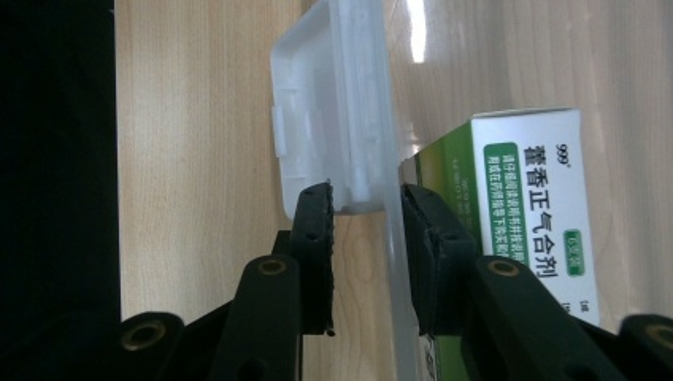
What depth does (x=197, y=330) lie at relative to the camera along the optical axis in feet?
0.207

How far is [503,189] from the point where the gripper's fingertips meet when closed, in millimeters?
42

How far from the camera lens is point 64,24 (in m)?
0.248

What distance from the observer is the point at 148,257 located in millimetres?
184

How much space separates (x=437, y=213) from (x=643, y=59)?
190mm

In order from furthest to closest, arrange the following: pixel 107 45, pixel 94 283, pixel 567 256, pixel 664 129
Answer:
pixel 107 45 → pixel 94 283 → pixel 664 129 → pixel 567 256

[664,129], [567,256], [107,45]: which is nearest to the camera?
[567,256]

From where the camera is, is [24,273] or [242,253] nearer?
[242,253]

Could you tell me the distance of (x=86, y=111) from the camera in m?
0.240

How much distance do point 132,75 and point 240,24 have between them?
65 mm

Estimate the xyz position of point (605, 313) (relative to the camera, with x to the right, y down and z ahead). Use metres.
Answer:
(0.140, 0.064, 0.178)

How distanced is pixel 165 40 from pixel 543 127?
19.0 centimetres

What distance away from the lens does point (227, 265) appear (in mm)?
184

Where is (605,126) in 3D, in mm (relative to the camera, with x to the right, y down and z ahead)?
(144, -34, 183)

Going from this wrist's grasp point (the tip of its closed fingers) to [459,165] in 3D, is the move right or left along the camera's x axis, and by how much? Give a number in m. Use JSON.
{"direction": "right", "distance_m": 0.027}

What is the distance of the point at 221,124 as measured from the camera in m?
0.187

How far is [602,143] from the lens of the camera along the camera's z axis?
0.182 meters

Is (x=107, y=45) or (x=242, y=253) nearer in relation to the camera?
(x=242, y=253)

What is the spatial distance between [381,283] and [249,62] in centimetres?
13.8

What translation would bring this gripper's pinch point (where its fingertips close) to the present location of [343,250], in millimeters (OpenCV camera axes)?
(-5, 25, 70)

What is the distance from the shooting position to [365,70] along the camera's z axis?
78mm

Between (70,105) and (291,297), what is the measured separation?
26.4 centimetres

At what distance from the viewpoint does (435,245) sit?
7.4 centimetres

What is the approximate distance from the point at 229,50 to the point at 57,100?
0.147 meters

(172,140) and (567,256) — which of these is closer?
(567,256)

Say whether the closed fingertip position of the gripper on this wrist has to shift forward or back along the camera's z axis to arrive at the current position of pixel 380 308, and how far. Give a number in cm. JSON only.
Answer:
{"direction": "forward", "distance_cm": 6.8}

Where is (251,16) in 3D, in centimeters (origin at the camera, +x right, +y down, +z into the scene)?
(-4.6, -9.6, 18.9)
